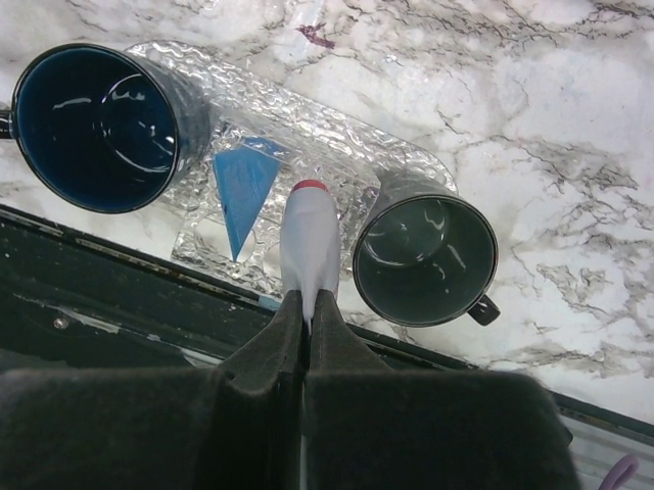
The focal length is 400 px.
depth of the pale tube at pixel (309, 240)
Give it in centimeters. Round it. Around 17 cm
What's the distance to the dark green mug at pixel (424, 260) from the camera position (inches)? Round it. Around 13 in
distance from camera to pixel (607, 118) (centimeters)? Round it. Around 31 cm
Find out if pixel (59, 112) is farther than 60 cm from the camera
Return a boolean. False
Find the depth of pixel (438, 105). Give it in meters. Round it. Around 0.30 m
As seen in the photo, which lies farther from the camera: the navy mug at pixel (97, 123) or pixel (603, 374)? Pixel (603, 374)
